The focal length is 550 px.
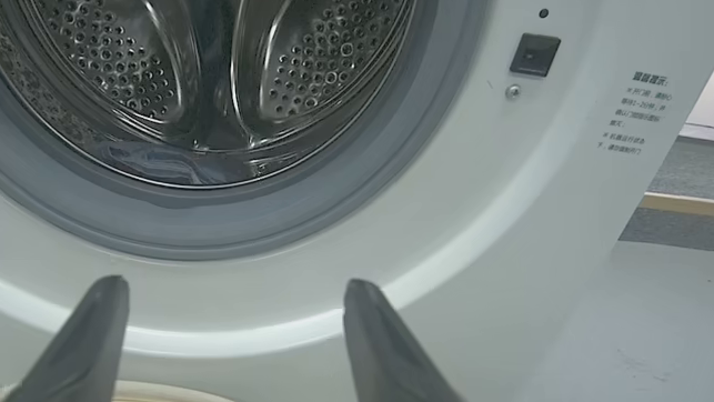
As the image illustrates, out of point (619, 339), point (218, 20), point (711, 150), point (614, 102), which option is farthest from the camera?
point (711, 150)

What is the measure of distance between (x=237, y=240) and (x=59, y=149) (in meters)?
0.142

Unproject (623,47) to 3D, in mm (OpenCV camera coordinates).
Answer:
(137, -80, 320)

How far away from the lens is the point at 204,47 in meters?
0.643

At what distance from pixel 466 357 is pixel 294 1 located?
42.1 cm

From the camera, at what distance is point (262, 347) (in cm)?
40.1

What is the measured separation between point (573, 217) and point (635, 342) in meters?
0.695

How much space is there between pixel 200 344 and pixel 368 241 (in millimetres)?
149

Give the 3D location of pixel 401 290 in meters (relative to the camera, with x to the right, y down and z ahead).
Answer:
(0.030, 0.064, 0.397)

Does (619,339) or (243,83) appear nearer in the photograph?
(243,83)

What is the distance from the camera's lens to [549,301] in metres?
0.409

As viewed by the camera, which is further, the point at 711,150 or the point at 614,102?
the point at 711,150

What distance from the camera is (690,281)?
1.175 meters

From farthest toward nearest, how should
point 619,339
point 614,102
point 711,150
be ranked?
1. point 711,150
2. point 619,339
3. point 614,102

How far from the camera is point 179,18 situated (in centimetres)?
62.1

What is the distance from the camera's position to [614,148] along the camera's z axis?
1.147 ft

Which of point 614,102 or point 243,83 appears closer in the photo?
point 614,102

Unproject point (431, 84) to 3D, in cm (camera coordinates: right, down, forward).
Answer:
(4.0, -6.5, 33.0)

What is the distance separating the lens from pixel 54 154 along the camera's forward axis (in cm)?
35.1

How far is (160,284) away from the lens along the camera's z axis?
1.247ft

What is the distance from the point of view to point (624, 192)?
0.368m

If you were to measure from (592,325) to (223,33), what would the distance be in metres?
0.746

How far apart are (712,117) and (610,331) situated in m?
0.893
